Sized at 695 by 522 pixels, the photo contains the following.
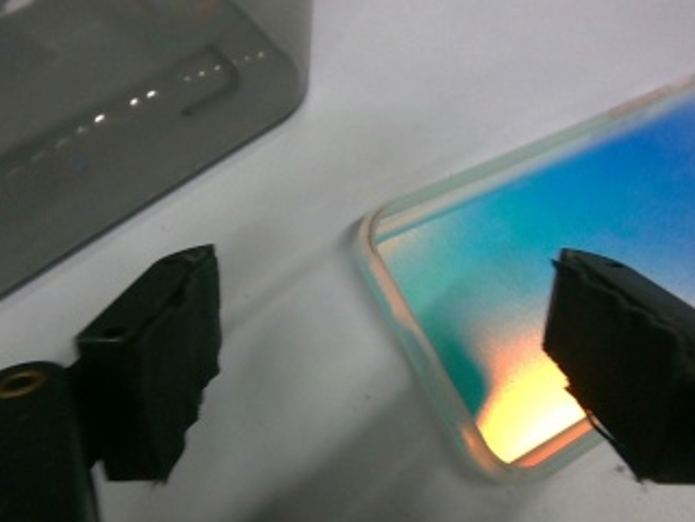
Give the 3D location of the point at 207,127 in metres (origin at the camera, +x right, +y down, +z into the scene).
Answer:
(-0.040, -0.039, 0.135)

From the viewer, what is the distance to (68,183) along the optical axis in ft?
0.406

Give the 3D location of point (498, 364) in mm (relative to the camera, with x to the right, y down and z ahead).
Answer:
(38, 26, 119)

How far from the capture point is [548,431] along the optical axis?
0.114 m

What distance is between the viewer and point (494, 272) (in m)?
0.128

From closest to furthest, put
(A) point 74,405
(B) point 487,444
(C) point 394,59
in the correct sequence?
1. (A) point 74,405
2. (B) point 487,444
3. (C) point 394,59

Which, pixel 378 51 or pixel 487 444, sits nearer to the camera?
pixel 487 444

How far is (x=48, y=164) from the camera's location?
12.6 cm

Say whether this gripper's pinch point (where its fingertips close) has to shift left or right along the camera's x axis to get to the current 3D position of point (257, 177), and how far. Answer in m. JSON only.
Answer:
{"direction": "left", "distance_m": 0.034}

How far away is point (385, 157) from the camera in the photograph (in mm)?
139

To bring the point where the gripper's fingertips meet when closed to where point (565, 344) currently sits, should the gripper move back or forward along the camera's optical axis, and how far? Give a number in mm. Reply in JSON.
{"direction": "back", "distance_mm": 26}

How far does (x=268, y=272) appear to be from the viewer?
12.2 cm

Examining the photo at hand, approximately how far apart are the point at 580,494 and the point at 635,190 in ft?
0.293

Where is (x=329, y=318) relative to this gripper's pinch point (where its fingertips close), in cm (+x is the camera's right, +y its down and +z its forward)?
(-1.3, 0.8, 0.6)

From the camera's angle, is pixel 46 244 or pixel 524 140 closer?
pixel 46 244

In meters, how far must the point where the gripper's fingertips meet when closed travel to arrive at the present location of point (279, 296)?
0.027

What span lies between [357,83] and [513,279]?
3.04 inches

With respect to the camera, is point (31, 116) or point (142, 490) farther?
point (31, 116)

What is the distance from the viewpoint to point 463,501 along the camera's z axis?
0.105m

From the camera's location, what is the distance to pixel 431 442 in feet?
0.361

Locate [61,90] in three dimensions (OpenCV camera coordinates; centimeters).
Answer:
(-8.4, -5.1, 13.7)

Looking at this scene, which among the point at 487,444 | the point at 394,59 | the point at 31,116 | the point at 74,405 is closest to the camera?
the point at 74,405

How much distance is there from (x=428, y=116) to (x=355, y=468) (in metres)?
0.103

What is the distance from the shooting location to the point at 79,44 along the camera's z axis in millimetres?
144

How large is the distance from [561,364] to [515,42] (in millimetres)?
122

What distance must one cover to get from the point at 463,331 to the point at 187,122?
0.097m

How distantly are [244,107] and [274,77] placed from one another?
15 mm
